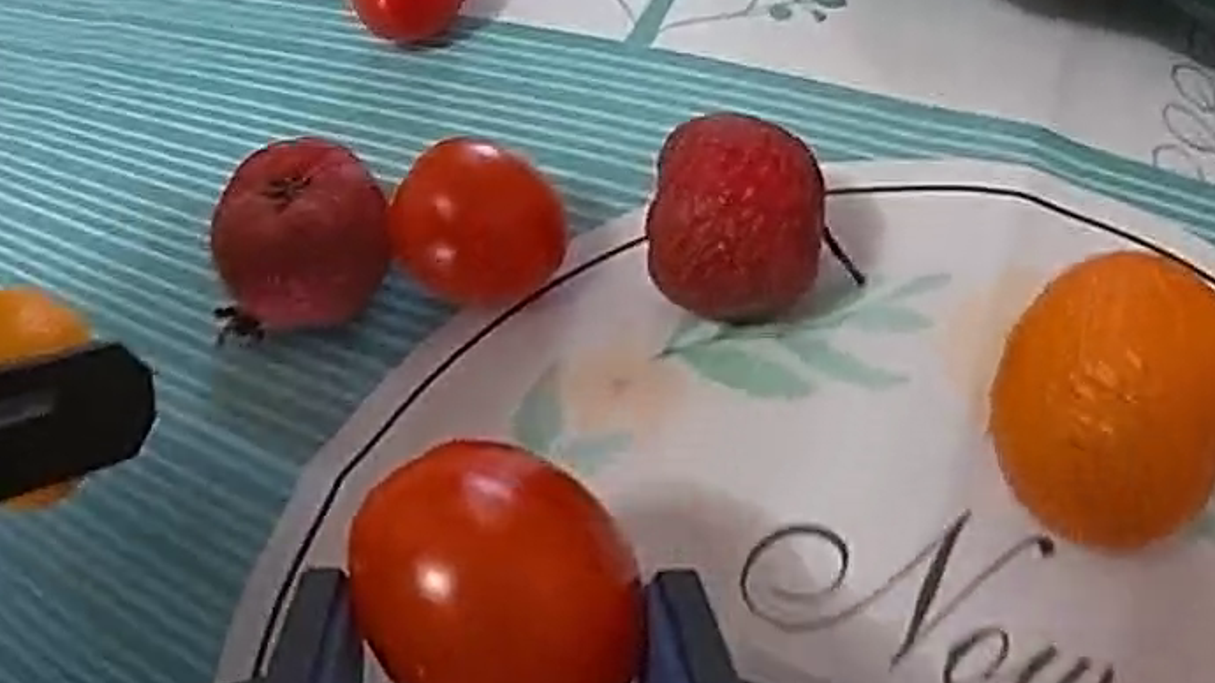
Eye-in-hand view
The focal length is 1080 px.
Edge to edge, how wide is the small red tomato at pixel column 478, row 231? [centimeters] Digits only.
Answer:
3.0
